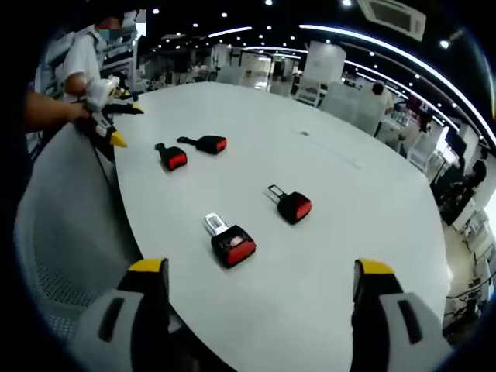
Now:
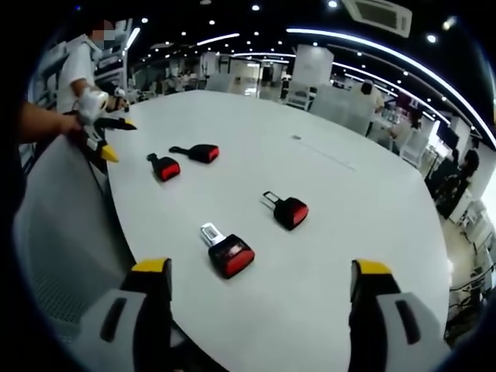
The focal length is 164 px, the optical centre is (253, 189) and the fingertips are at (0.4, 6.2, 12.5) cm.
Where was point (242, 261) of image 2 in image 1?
[243, 252]
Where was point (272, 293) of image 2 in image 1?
[271, 286]
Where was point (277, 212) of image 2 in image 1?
[281, 206]
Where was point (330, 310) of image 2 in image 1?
[330, 308]
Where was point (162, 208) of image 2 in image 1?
[167, 197]
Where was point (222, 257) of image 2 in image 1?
[225, 247]
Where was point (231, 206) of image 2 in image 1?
[236, 198]
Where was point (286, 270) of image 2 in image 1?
[286, 264]
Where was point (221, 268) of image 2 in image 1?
[222, 258]
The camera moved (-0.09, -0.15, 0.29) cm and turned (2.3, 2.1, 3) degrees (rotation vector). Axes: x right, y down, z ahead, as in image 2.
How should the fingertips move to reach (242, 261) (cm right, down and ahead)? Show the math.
In image 1: (243, 252)
Lens distortion: small
With the camera's turn undone = (243, 252) rotated by (-2.3, -2.1, -3) degrees = (240, 260)
Shift in x = 240 − 242 = -2 px, too small to triangulate
Depth by eye ≈ 19.6 cm
Right of the camera ≈ -1.4 cm
Down from the camera ≈ 9.2 cm
Offset = (right, down, depth) − fingertips = (-1.4, 9.2, 19.6) − (0.4, 6.2, 12.5) = (-1.8, 3.0, 7.1) cm
Between the fingers? no
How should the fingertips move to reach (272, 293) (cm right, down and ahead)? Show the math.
In image 1: (271, 286)
Lens distortion: too large to triangulate
Depth by eye ≈ 18.2 cm
Right of the camera ≈ 2.5 cm
Down from the camera ≈ 13.5 cm
Offset = (right, down, depth) − fingertips = (2.5, 13.5, 18.2) − (0.4, 6.2, 12.5) = (2.1, 7.3, 5.7) cm
Between the fingers? no
